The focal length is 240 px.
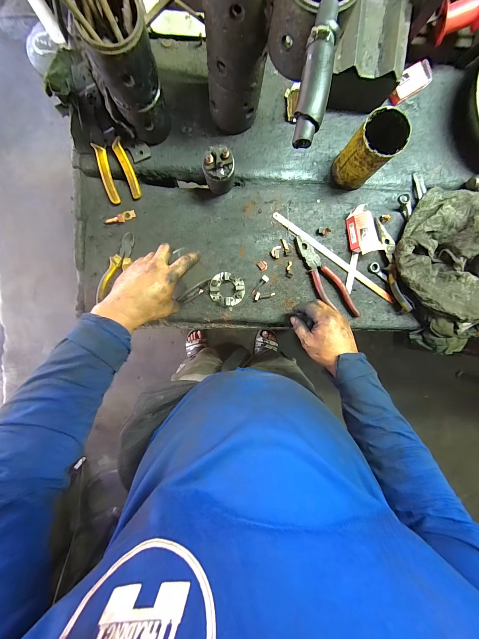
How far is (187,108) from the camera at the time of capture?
0.459 meters

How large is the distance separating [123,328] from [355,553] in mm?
328

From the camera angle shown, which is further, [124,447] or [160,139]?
[160,139]

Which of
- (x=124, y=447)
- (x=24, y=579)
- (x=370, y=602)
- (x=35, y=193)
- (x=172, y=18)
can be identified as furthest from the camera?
(x=35, y=193)

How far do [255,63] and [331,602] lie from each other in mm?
566

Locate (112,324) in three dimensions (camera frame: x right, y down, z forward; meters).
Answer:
(-0.169, 0.006, 0.322)

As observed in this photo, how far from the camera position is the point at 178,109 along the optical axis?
0.458 m

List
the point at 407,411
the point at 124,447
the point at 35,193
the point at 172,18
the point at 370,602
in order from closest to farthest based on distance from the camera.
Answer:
the point at 370,602 → the point at 124,447 → the point at 172,18 → the point at 35,193 → the point at 407,411

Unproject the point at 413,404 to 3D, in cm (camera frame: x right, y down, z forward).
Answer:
(115.9, 57.0, 161.1)

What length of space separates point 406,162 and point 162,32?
51.8 cm

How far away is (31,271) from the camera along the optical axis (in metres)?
1.280

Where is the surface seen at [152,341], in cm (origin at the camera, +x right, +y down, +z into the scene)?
(-47.0, 11.9, 130.6)

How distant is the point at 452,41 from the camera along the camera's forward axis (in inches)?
17.34

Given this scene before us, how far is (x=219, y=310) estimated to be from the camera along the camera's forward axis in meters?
0.497

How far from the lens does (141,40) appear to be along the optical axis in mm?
303

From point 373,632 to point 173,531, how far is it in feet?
0.420

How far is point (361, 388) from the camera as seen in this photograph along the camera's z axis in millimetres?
370

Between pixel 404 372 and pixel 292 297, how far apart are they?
1.544 meters

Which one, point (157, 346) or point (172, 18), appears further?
point (157, 346)

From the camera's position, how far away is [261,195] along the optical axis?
0.483 meters

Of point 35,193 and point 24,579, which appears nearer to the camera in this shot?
point 24,579

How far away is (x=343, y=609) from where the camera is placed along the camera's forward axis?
143 millimetres

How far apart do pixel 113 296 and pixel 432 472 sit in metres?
0.497
